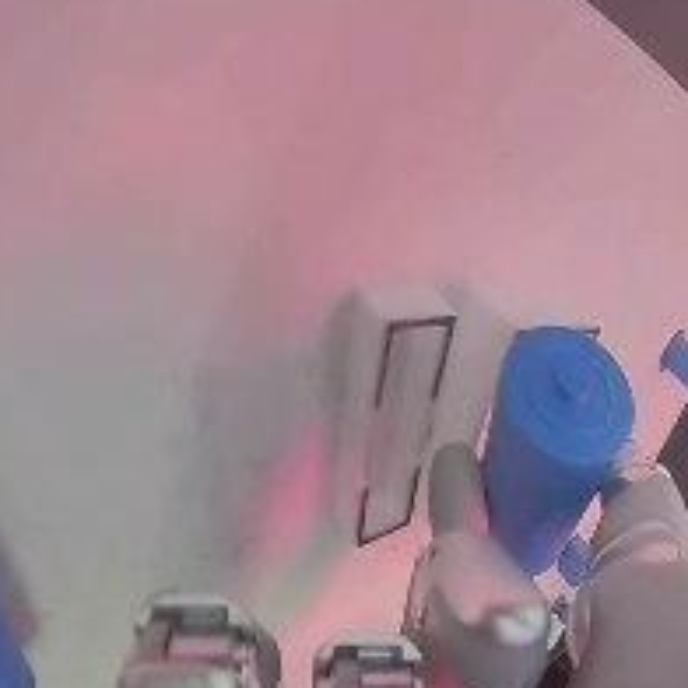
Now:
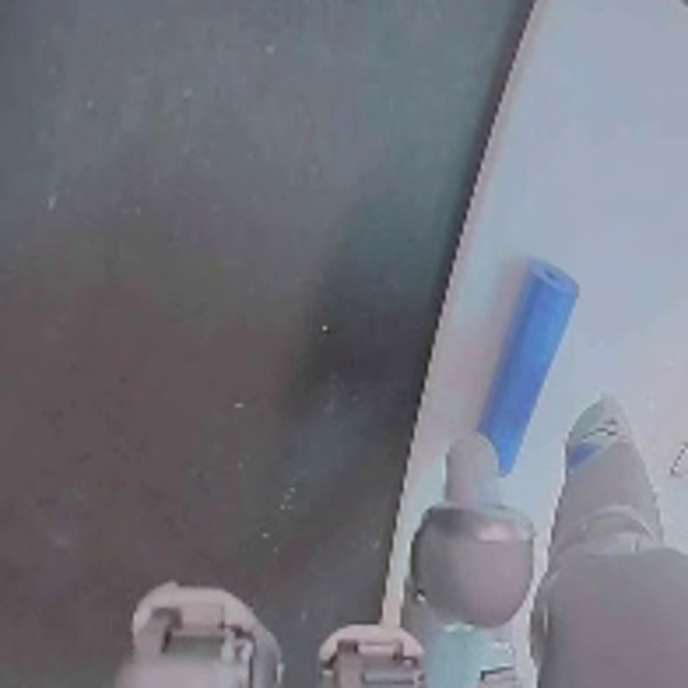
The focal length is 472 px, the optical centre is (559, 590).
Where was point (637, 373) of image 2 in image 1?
[211, 457]
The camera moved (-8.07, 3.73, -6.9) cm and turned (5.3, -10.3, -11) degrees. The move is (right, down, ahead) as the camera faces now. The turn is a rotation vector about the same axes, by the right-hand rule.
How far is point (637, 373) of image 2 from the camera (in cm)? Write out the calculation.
Match in image 1: (211, 457)
Lens distortion: too large to triangulate
Estimated depth ≈ 16.5 cm
